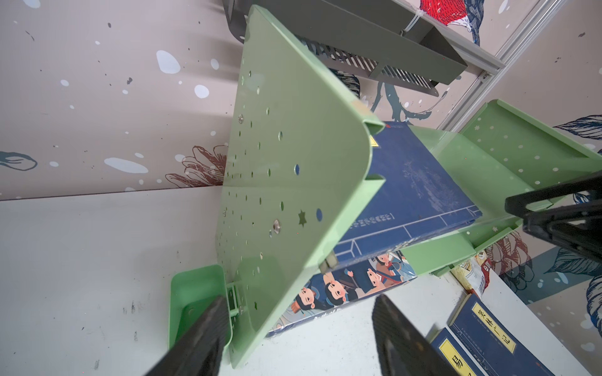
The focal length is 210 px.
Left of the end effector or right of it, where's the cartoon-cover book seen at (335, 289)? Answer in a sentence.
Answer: To line up with the cartoon-cover book seen at (335, 289), the gripper must shift right.
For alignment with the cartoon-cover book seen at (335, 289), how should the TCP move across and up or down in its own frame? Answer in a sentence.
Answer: Aligning the claw with the cartoon-cover book seen at (335, 289) in gripper coordinates takes 46mm right and 135mm down.
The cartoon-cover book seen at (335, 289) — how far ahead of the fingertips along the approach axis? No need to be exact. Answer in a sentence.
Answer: Counting only the direction the gripper points, the cartoon-cover book seen at (335, 289) is ahead of the jaw tips by 115mm.
